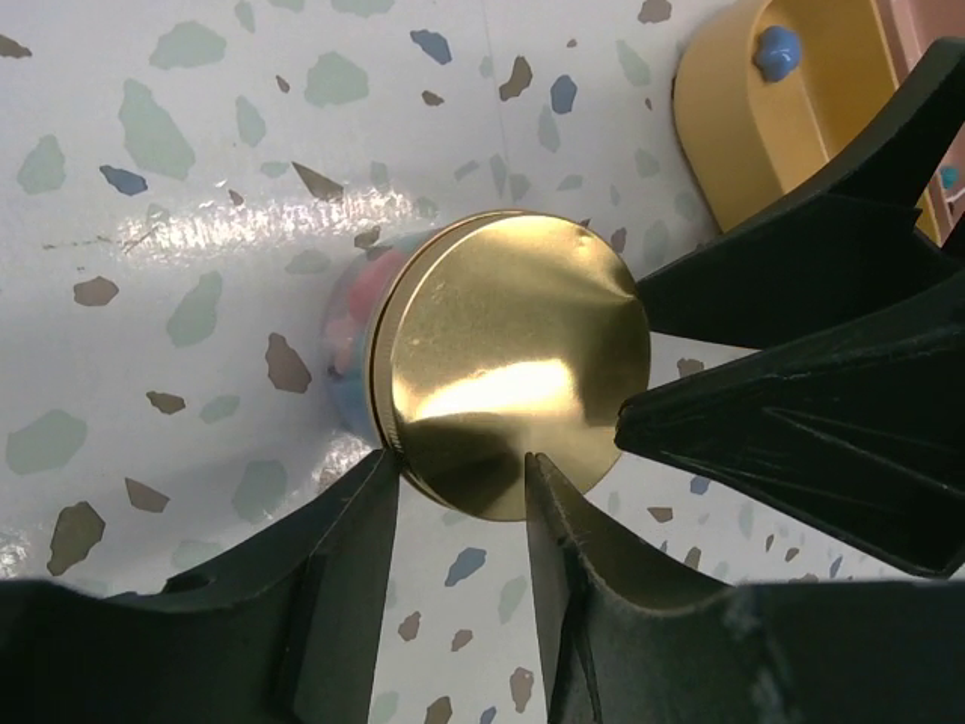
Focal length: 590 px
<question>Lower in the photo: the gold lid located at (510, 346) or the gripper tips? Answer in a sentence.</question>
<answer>The gripper tips are lower in the photo.</answer>
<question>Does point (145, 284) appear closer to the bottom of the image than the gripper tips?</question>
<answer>No.</answer>
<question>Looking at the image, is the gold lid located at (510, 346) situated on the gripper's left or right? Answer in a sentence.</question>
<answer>The lateral correction needed for the gold lid located at (510, 346) is to the right.</answer>
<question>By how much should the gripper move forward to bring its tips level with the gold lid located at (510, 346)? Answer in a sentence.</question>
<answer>The approach-axis offset between the TCP and the gold lid located at (510, 346) is 0.02 m.</answer>
